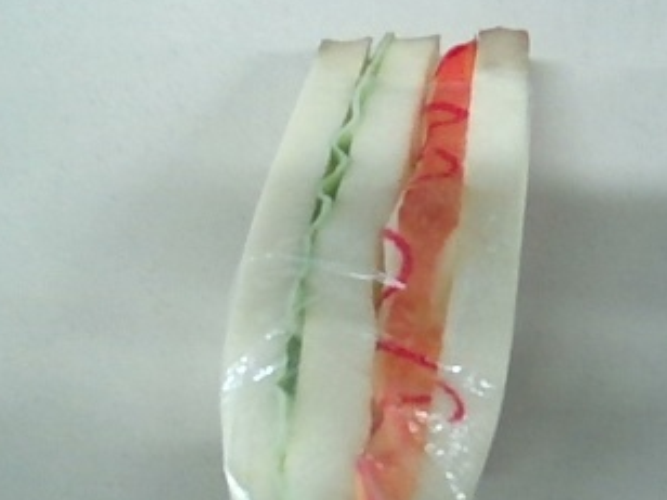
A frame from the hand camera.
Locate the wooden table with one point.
There isn't a wooden table in this view.
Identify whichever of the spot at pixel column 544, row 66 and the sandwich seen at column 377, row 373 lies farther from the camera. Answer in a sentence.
That's the spot at pixel column 544, row 66.
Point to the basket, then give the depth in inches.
I don't see any basket in this image.
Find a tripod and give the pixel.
I don't see a tripod.
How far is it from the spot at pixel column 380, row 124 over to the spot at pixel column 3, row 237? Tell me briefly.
4.8 inches
